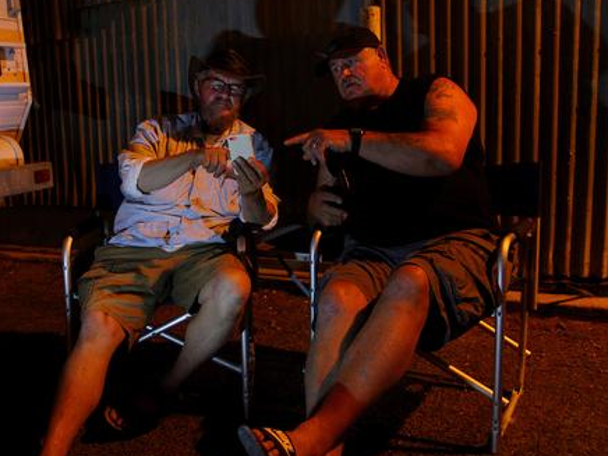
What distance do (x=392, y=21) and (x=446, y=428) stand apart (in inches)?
111

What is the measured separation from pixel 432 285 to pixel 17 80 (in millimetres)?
2752

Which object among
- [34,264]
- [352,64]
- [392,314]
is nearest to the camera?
[392,314]

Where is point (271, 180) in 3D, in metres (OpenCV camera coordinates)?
(-0.16, -0.22, 3.47)

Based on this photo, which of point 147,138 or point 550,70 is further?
point 550,70

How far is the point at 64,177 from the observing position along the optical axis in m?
6.53

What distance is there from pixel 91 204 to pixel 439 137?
435 cm

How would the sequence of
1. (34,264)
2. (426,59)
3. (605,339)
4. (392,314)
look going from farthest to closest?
(34,264) → (426,59) → (605,339) → (392,314)

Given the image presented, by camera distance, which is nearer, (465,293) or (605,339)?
(465,293)

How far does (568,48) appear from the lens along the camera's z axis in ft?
14.5

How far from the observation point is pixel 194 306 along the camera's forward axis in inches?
122

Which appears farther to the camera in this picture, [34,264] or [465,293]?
[34,264]

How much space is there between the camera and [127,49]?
591 cm

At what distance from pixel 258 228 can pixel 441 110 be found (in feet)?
3.23

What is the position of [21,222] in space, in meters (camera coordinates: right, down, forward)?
(-2.64, -0.05, 6.71)

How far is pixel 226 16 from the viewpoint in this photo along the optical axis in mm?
5398

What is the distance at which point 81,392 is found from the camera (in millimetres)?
2659

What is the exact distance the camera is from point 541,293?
468cm

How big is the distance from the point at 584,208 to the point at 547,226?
244mm

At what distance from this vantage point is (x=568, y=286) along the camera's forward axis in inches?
184

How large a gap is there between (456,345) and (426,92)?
155 cm

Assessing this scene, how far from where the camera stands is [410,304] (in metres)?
2.56

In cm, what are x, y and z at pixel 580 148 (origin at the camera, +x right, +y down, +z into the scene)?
(166, -48, 452)
